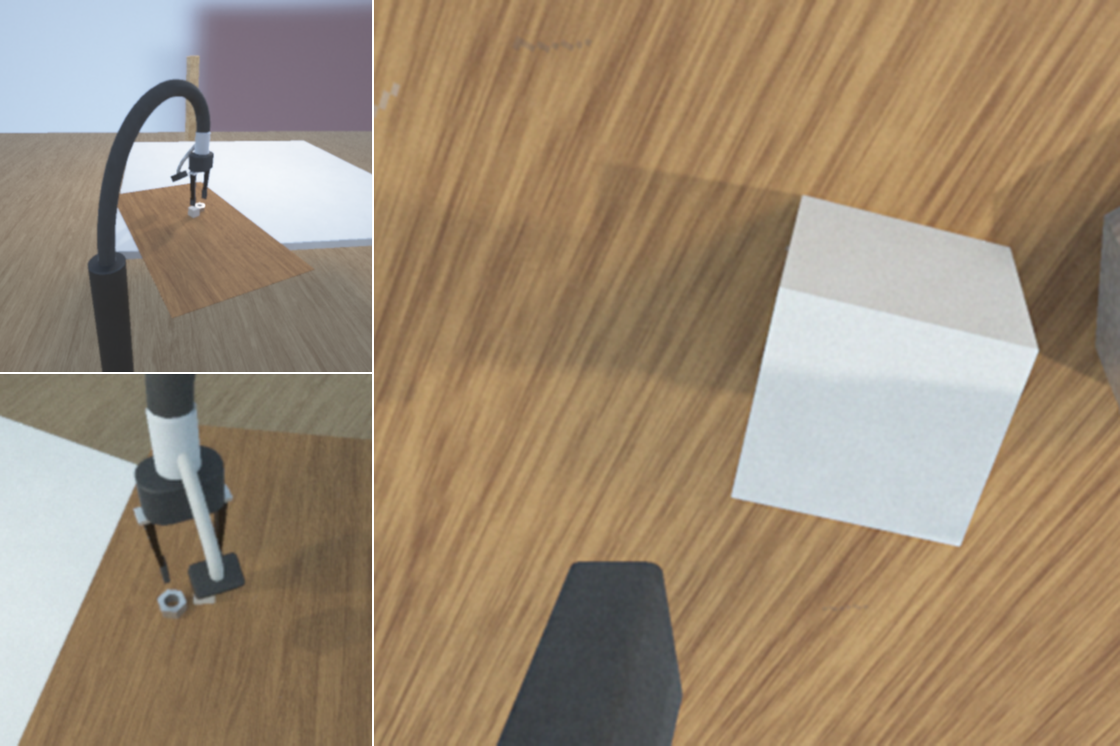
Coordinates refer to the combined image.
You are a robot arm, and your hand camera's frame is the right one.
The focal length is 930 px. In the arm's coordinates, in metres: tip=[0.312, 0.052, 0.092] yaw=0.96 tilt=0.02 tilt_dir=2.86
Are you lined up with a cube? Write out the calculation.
Cube: pixel (885, 373)
Spot straight below the gripper: (973, 498)
Gap right in the image ~ -0.009 m
Gap up in the image ~ 0.017 m
Image right, in the arm's axes = (cos(yaw), sin(yaw)) = (cos(0.96), sin(0.96)) = (0.574, 0.819)
Image up, in the arm's axes = (-sin(yaw), cos(yaw)) = (-0.819, 0.574)
Move = gap right * image right + gap up * image up = -0.009 * (0.574, 0.819) + 0.017 * (-0.819, 0.574) = (-0.019, 0.002) m
New position = tip + move = (0.312, 0.052) + (-0.019, 0.002) = (0.293, 0.054) m
Distance to move = sqrt((-0.019)**2 + 0.002**2) = 0.019 m
Lined up (within 0.02 m)? 0.019 < 0.02, so yes
